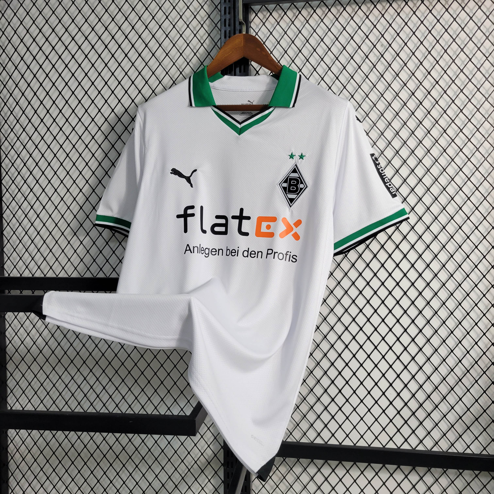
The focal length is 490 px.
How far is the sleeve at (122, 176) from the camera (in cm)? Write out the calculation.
Edge pixels: (140, 117), (103, 226)
True span ≈ 23.6 cm
Span in pixels = √((140 - 103)² + (226 - 117)²) = 115 px
Distance from the camera = focal length · true span / span in pixels = 490 · 23.6 / 115 = 100.6 cm
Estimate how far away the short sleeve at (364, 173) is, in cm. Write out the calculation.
Edge pixels: (347, 105), (406, 218)
True span ≈ 24.5 cm
Span in pixels = √((406 - 347)² + (218 - 105)²) = 127 px
Distance from the camera = focal length · true span / span in pixels = 490 · 24.5 / 127 = 94.5 cm
